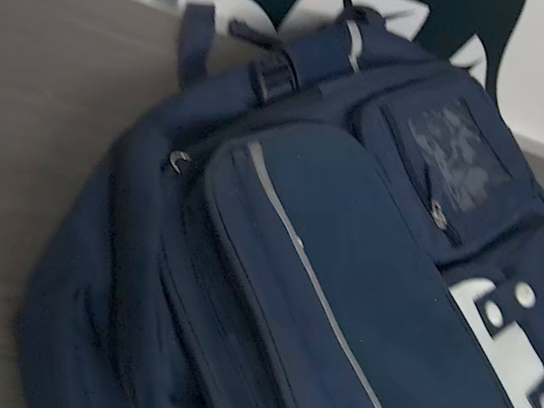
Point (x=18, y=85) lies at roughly 34cm from the camera.
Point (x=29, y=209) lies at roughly 31cm from the camera.
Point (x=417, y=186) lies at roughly 43cm from the camera.
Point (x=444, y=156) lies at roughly 46cm from the camera.
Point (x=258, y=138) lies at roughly 34cm from the camera.
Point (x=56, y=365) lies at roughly 24cm from the camera.
